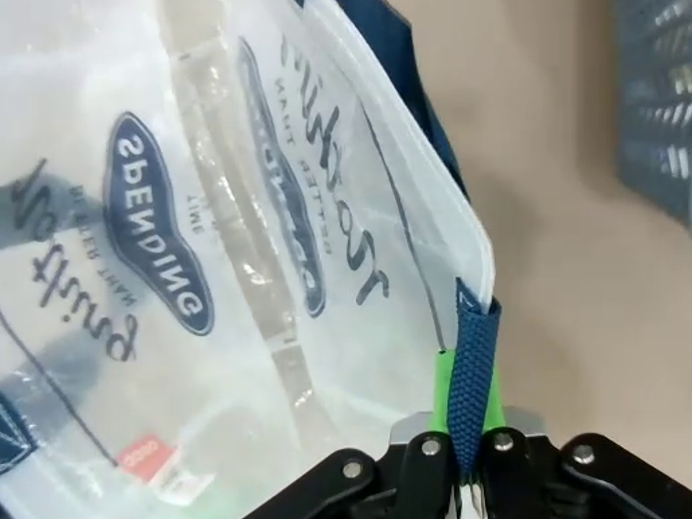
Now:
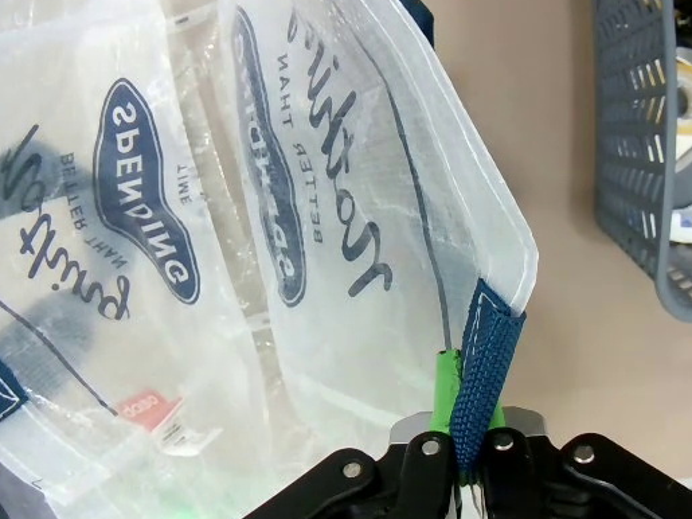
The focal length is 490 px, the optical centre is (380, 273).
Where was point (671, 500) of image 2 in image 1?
on the gripper
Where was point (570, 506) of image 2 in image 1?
on the gripper
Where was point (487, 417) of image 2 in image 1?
on the gripper
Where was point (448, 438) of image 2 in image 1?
on the gripper
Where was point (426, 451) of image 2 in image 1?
on the gripper
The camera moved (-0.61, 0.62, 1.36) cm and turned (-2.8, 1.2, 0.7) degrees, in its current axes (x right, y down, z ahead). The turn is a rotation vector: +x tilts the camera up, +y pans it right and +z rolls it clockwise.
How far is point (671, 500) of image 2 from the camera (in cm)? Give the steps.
Same point in image 1: it moves with the camera, so can't triangulate
Depth: about 7.5 cm
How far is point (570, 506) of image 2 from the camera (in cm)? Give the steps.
Same point in image 1: it moves with the camera, so can't triangulate
Depth: about 9.3 cm
